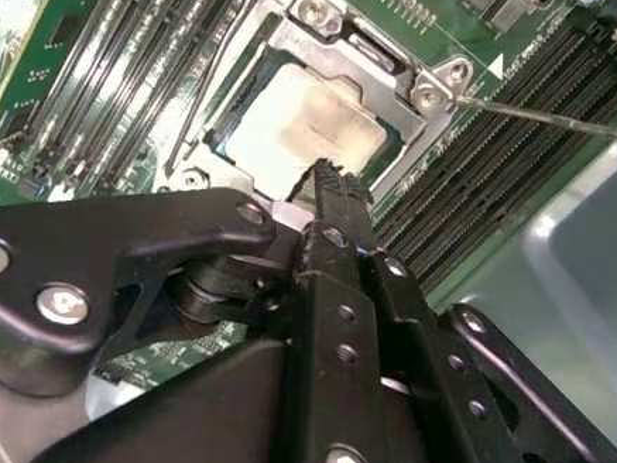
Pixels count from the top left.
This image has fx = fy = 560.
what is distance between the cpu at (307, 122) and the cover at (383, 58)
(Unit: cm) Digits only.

3

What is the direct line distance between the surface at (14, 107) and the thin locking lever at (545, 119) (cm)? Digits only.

17

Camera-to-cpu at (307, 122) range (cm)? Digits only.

18

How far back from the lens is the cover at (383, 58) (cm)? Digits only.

18

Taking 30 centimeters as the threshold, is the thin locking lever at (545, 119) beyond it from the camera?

No.

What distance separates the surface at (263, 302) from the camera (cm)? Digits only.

11

